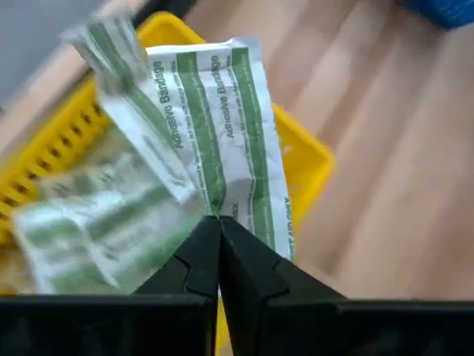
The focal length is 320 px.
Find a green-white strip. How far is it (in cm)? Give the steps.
Pixel: (186, 58)
Edge pixels: (186, 54), (220, 208)
Size in pixels = sqrt((220 - 186)**2 + (208 - 54)**2) = 158 px
Real size ~ 5.4 cm
Depth = focal length * real size / size in pixels = 320 * 5.4 / 158 = 10.9 cm
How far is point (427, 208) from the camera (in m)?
0.235
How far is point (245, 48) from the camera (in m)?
0.110
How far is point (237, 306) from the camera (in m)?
0.079
